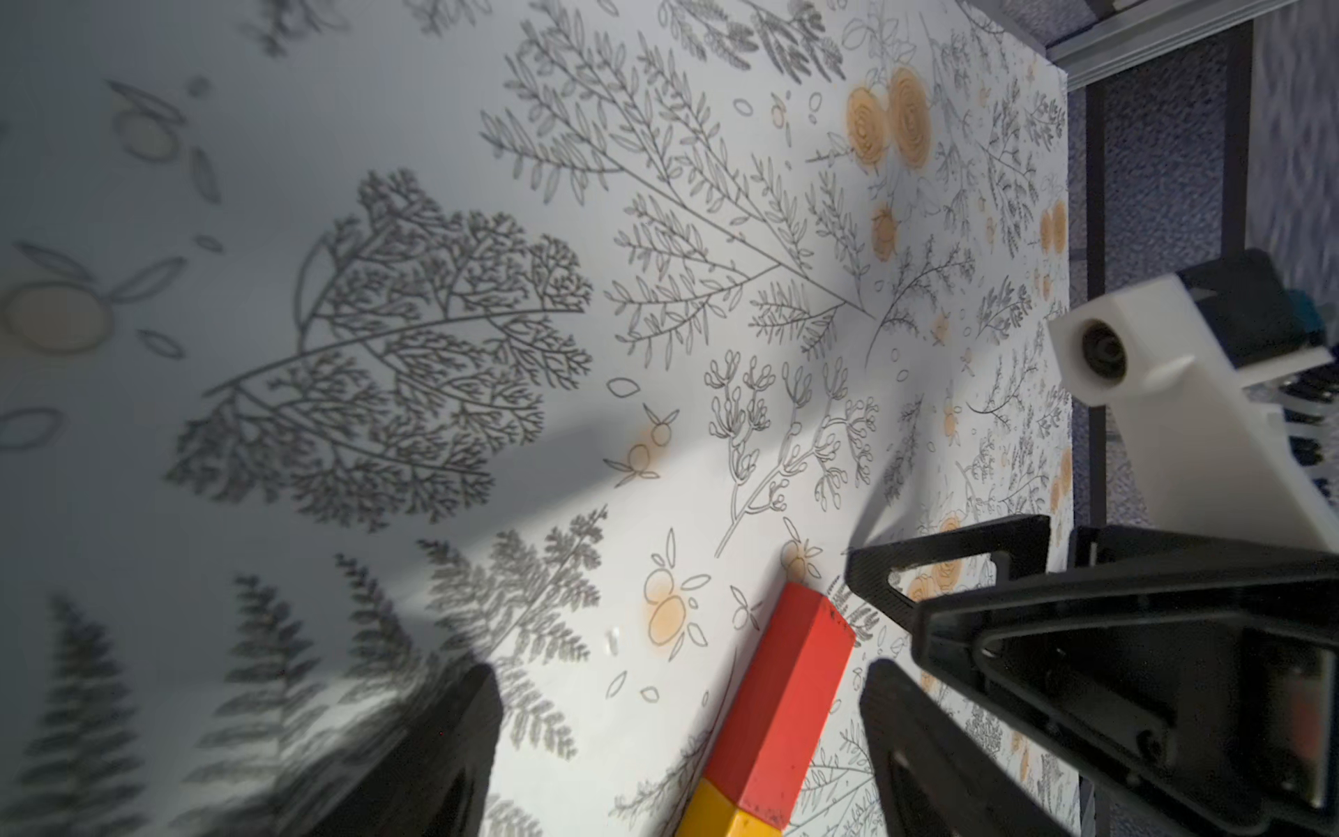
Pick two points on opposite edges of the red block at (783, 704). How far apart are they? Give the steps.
True size ~ 3.1 cm
Edge pixels: (739, 687), (825, 721)
Size in the image = sqrt((825 - 739)**2 + (721 - 687)**2) = 92 px
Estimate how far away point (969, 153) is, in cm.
25.7
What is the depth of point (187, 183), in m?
0.07
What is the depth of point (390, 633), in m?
0.09
